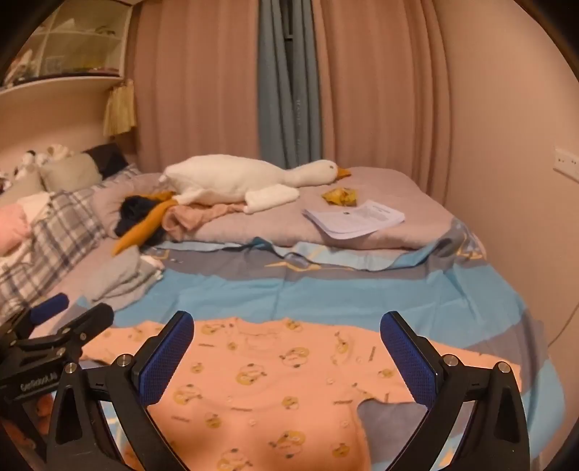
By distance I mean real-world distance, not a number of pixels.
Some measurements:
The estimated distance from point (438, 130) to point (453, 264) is 1104 millimetres.
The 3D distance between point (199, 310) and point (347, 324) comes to 310 millimetres.
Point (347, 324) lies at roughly 398 millimetres from the camera.
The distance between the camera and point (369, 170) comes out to 1100 millimetres.
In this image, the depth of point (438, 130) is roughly 1049 millimetres.
